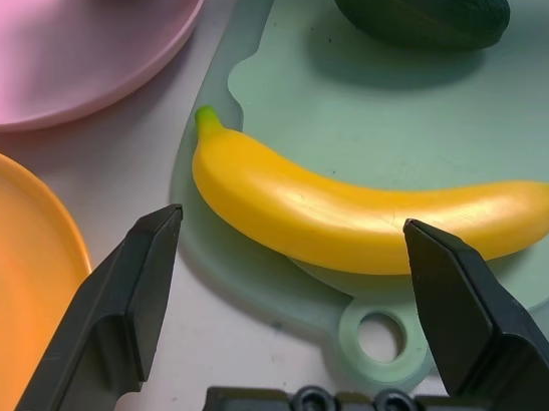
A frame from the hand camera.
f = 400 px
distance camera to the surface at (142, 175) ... 0.192 m
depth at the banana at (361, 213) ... 0.146 m
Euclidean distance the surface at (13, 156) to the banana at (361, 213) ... 0.176 m
